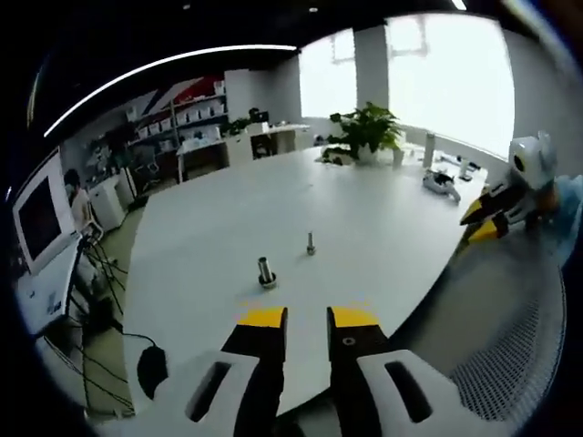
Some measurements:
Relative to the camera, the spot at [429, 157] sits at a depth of 3.3 ft.
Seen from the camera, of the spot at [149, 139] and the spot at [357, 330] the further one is the spot at [149, 139].
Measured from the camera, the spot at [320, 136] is 12.1 ft away.
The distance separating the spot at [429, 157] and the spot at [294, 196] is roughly 3.2 ft.
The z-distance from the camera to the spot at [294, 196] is 2.3 ft.
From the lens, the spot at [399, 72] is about 6.0 ft away.
